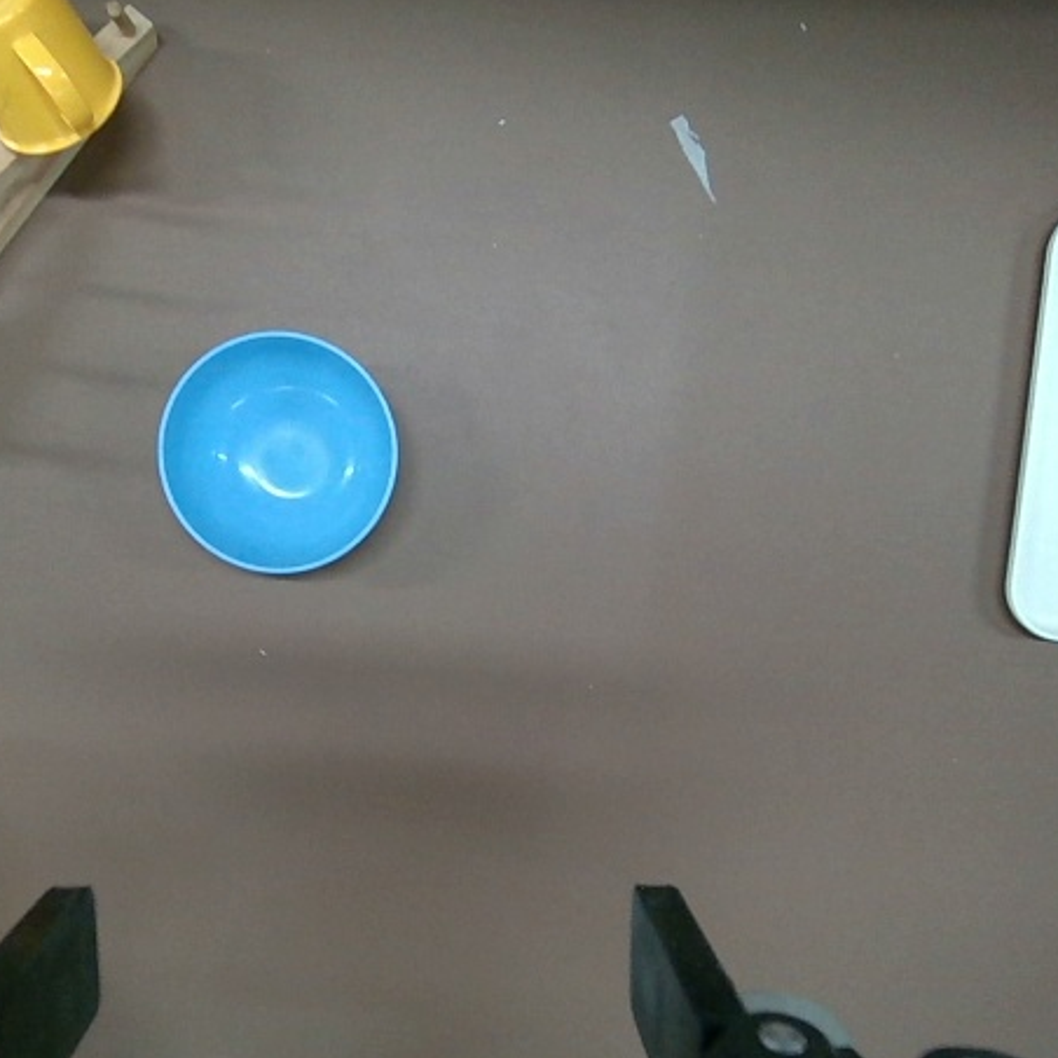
Query: Across, is the blue bowl at (279, 429) bigger than 7 centimetres?
A) Yes
B) No
Result: A)
Query: Give me the depth of the blue bowl at (279, 429).
A) 84.4 centimetres
B) 54.4 centimetres
C) 131.0 centimetres
Result: B)
